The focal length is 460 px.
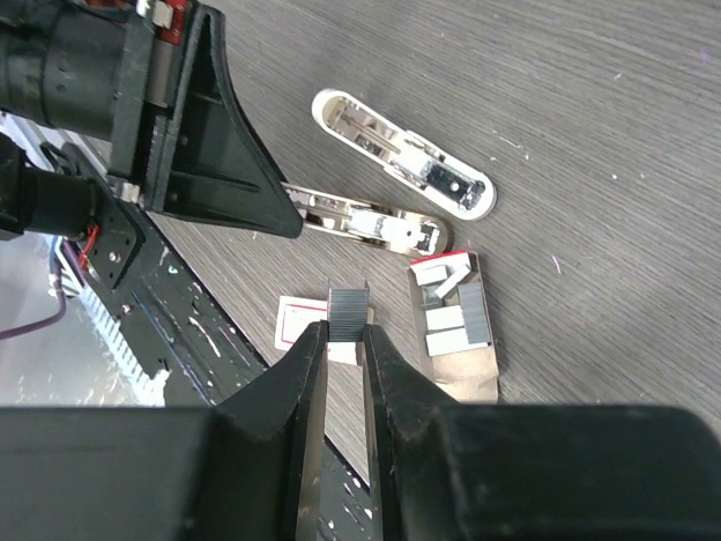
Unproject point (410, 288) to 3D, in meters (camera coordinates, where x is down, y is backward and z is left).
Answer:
(0.011, -0.275, -0.030)

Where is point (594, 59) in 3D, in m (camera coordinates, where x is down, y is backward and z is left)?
(-0.109, -0.237, -0.121)

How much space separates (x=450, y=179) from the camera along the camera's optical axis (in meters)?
0.261

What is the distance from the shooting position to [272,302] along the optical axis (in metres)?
0.339

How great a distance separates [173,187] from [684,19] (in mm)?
261

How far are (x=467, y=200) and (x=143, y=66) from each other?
6.79 inches

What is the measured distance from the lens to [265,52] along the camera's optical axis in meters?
0.366

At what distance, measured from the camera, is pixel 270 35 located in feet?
1.196

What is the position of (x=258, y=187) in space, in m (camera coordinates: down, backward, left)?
(-0.044, -0.244, 0.055)

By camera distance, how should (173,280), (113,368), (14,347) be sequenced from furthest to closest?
1. (14,347)
2. (113,368)
3. (173,280)

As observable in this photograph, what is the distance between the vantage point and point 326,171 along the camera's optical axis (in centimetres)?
32.2

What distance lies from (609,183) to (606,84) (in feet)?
0.168

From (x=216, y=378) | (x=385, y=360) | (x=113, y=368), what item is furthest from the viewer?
(x=113, y=368)

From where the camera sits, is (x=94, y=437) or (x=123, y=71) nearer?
(x=94, y=437)

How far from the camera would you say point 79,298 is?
1.572ft

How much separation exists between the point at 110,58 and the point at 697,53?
269 millimetres

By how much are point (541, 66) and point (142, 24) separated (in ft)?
0.659

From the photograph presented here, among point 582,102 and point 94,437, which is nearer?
point 94,437

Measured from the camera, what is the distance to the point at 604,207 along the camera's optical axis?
0.749 feet

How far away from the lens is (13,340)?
0.560 meters

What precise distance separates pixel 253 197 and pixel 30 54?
113mm

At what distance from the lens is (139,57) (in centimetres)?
19.5

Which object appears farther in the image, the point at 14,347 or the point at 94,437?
the point at 14,347
